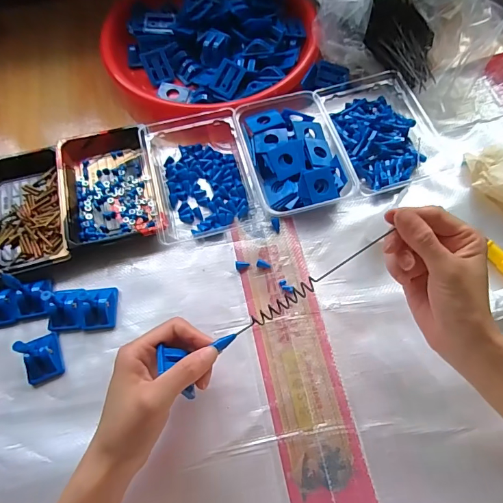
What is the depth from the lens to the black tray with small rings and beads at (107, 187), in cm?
45.7
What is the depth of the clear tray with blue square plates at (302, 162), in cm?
46.8
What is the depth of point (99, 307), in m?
0.39
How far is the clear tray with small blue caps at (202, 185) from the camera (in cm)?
46.3
